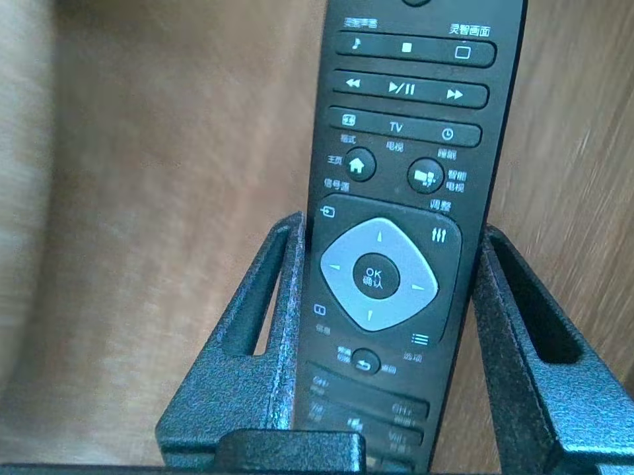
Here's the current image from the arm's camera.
Range to the spot at pixel (501, 353) in inches? Roughly is fine. Spell it out.
=> Three inches
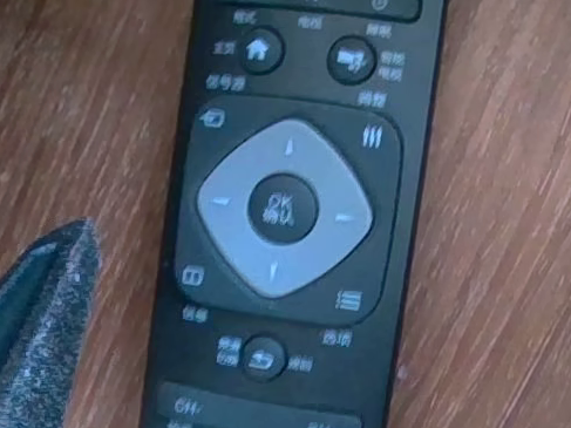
Range to the spot at pixel (507, 81) in inches? Roughly is fine. Spell it out.
=> Six inches
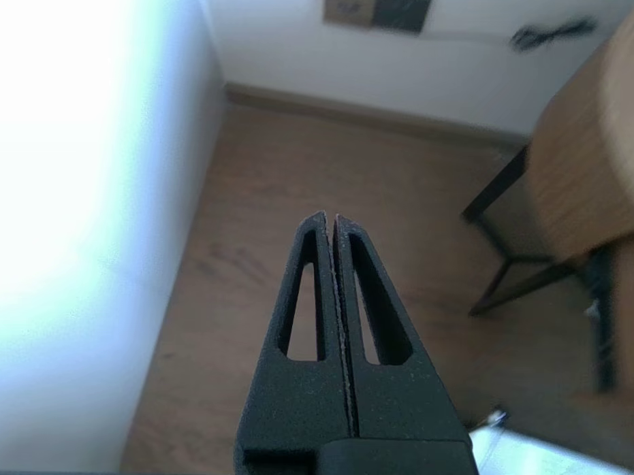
Range to the spot at pixel (138, 290) in inches? Roughly is fine. Spell it out.
=> Thirty-three inches
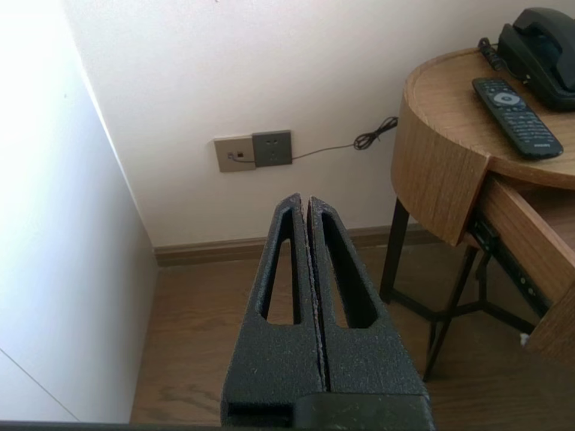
Range to the spot at pixel (406, 286) in inches? Roughly is fine. Spell it out.
=> Forty-four inches
